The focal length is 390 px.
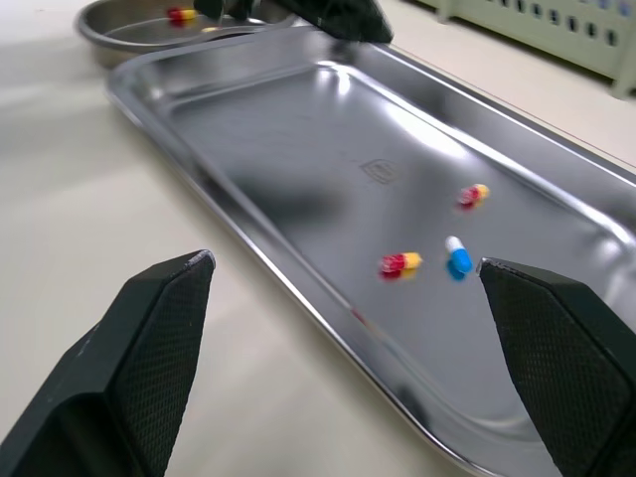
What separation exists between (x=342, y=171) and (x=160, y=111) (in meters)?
0.121

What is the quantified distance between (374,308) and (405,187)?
0.297 ft

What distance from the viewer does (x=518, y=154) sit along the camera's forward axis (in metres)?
0.247

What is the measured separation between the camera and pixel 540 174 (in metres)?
0.240

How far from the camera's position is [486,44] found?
1.333 feet

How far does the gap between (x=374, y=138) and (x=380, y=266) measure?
11.0 cm

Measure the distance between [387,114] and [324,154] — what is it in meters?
0.072

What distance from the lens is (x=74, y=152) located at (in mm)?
215

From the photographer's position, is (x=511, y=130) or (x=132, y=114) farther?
(x=511, y=130)

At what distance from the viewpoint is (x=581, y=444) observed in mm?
64

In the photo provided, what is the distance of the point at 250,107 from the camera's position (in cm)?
26.4

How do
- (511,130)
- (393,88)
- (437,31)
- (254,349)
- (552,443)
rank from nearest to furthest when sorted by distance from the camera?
(552,443), (254,349), (511,130), (393,88), (437,31)

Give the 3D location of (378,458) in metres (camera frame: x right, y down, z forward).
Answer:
(0.020, 0.071, 0.127)

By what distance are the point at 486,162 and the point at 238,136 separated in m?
0.161

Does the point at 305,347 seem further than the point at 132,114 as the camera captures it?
No

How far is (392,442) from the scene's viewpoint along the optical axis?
13.1 cm

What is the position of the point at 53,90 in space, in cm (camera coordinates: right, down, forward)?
(-17.6, -10.0, 25.5)

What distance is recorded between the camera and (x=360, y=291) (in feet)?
0.561

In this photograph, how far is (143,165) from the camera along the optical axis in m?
0.214

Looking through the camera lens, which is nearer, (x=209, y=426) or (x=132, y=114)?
(x=209, y=426)

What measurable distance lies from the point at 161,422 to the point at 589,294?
82 mm

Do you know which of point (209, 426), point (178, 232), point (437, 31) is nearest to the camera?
point (209, 426)

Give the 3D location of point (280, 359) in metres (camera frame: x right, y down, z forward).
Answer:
(-0.014, 0.045, 0.147)
